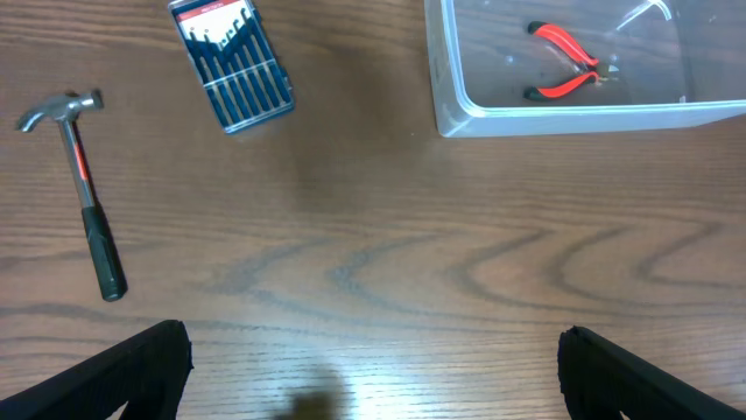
how much do we shift the wrist sideways to center the fingers on the blue drill-bit case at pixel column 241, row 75
I need it in cm. Round it. Format: JSON Positive means right. -> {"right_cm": -12}
How far in front of the end effector tip, along its axis, is the dark rounded handle, in cm? Round it. Format: JSON -> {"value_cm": 19}
you're the gripper. is the hammer less than 30 centimeters from your fingertips? Format: JSON -> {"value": false}
From the jaws, how far left or right is the dark rounded handle, in cm? Round it. Format: JSON Positive means right. -> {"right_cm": -22}
Question for the scene: gripper goes 10 centimeters ahead in its facing direction — is the blue drill-bit case still beyond it? Format: JSON -> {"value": true}
From what the wrist cam shows, up or down to be dead-on the blue drill-bit case? Format: JSON -> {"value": "up"}
